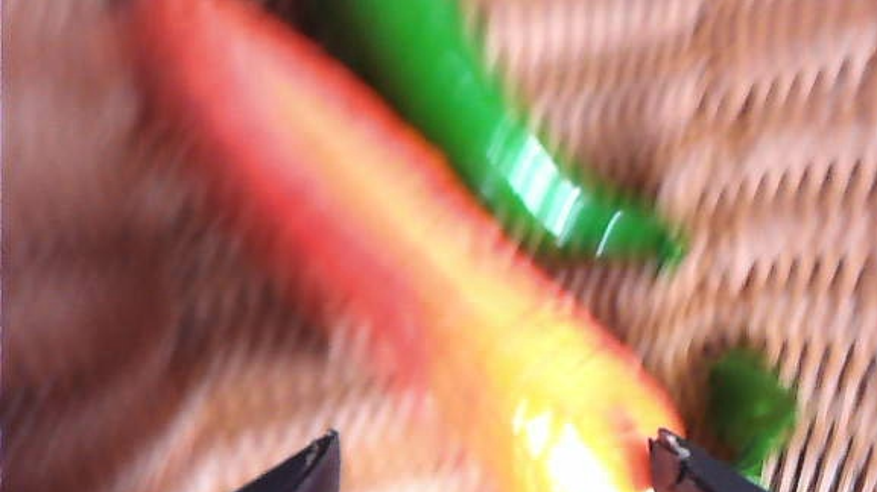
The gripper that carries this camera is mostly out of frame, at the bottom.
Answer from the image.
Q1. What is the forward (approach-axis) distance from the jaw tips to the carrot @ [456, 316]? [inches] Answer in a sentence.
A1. Along the gripper's pointing direction, the carrot @ [456, 316] lies ahead of the fingertips by 0.8 inches.

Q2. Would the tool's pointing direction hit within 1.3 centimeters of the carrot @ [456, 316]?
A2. No

